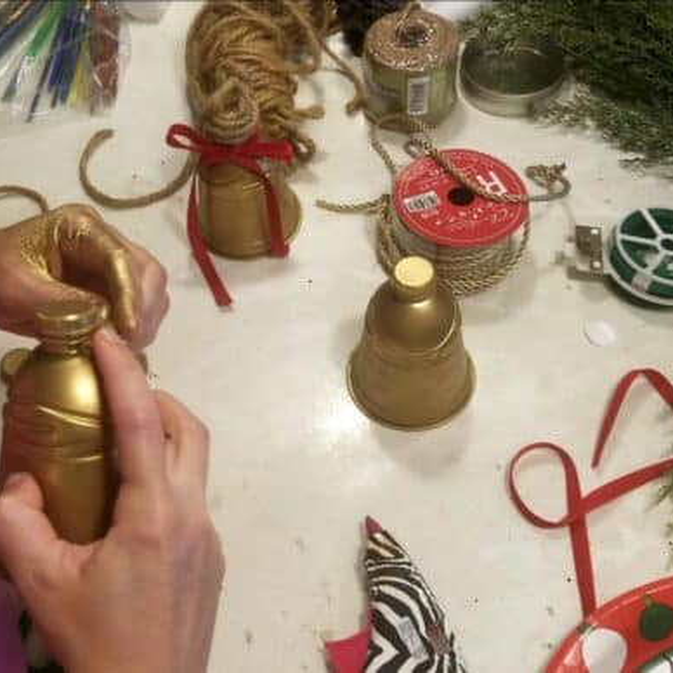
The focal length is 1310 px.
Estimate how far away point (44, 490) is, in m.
0.55
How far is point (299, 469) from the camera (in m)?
0.71
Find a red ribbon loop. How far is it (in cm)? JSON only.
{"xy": [602, 491], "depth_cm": 68.6}
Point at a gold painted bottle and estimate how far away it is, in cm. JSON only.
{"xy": [61, 422], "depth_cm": 54.0}
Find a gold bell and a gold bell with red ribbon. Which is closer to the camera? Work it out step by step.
Gold bell: at (411, 352), depth ≈ 67.9 cm
Gold bell with red ribbon: at (236, 200), depth ≈ 76.2 cm
Compare the depths: 67.9 < 76.2
Answer: gold bell
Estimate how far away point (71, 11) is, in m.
0.90
